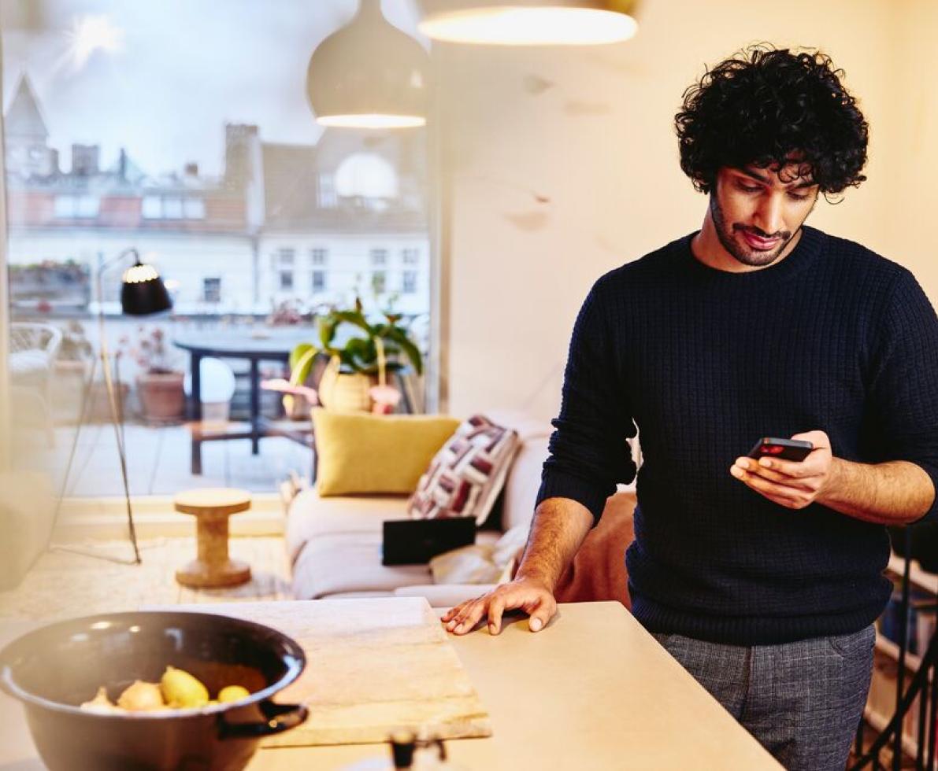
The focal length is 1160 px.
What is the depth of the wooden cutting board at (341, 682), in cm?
101.0
